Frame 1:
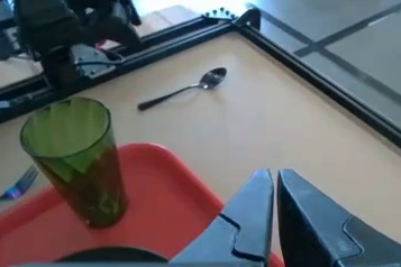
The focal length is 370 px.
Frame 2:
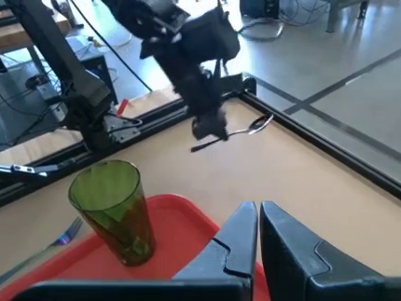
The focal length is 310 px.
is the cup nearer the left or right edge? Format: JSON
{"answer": "left"}

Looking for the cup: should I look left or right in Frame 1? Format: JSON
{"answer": "left"}

